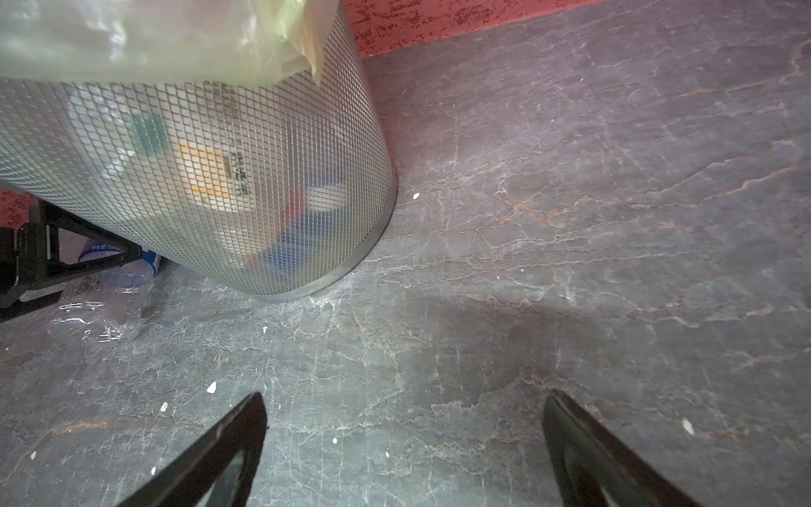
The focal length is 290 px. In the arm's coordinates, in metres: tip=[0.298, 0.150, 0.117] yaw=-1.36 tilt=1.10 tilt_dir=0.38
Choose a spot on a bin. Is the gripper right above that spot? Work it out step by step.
Bin: at (219, 175)
Spot straight below the gripper: (453, 431)
Error right in the image: about -0.090 m
Error up in the image: about 0.105 m
Image right, in the arm's axes = (cos(yaw), sin(yaw)) = (cos(-1.36), sin(-1.36)) = (0.209, -0.978)
Image up, in the arm's axes = (-sin(yaw), cos(yaw)) = (0.978, 0.209)
Move = error right * image right + error up * image up = -0.090 * (0.209, -0.978) + 0.105 * (0.978, 0.209) = (0.084, 0.110) m
New position = tip + move = (0.298, 0.150) + (0.084, 0.110) = (0.382, 0.260) m
Distance to move = sqrt(0.084^2 + 0.110^2) = 0.138 m
Lined up (within 0.02 m)? 0.138 >= 0.02, so no
